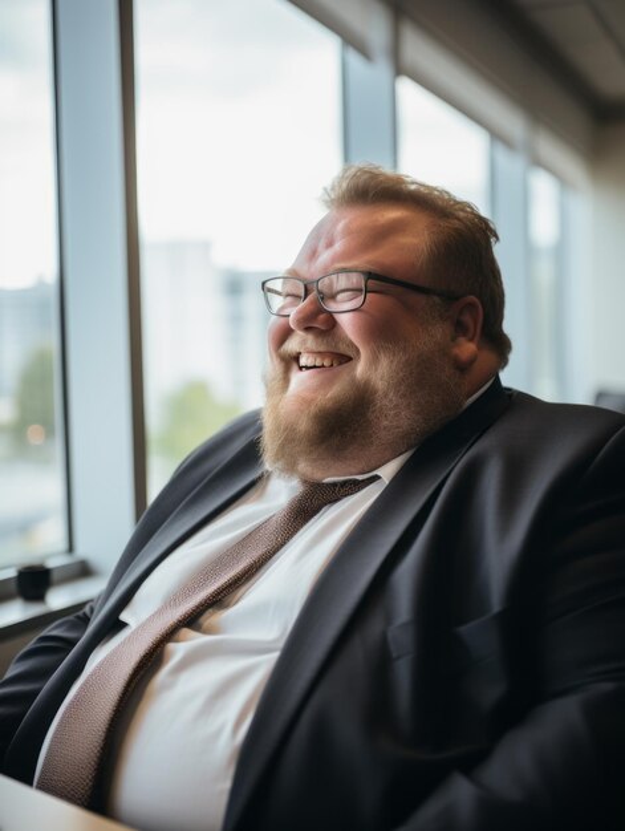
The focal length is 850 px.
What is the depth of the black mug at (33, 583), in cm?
203.1
